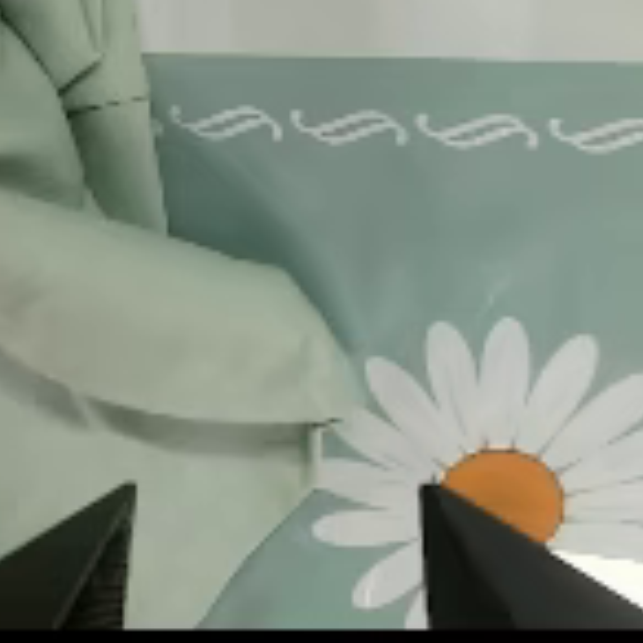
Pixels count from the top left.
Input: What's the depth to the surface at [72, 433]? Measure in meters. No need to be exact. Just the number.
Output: 0.34
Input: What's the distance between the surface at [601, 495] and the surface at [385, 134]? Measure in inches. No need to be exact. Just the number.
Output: 5
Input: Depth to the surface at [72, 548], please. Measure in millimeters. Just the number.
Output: 158
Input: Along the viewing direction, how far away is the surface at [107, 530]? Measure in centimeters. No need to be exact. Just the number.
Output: 17
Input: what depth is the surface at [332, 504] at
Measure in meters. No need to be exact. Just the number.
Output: 0.34
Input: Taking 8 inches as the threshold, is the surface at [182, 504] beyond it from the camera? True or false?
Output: true
